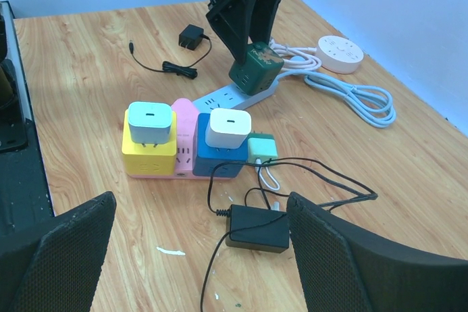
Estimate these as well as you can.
the blue cube at pixel (211, 155) is the destination; in depth from the camera, the white power strip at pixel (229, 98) goes closer
The sideways direction that takes the gripper toward the white power strip is right.
On the horizontal axis of the image, the gripper is positioned relative to the yellow cube at pixel (148, 159) on the right.
Pushing the yellow cube at pixel (148, 159) to the white power strip moves it, in depth from the camera, farther
